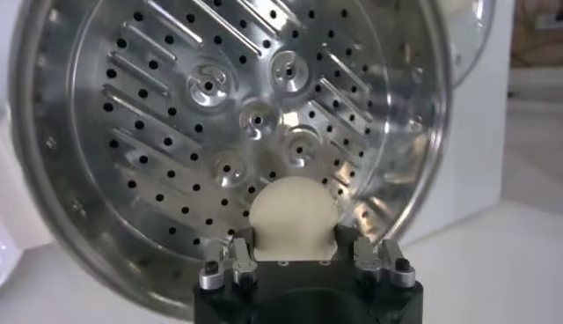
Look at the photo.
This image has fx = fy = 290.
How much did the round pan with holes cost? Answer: Can't tell from the photo.
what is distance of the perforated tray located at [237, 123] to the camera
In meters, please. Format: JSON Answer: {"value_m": 0.257}
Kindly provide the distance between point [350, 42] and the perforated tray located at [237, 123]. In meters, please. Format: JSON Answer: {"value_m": 0.132}
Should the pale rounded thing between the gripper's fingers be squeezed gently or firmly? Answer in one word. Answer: Gently
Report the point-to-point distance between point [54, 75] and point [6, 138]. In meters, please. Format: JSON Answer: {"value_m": 0.052}
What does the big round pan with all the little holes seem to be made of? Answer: It seems to be made of shiny metal, probably stainless steel.
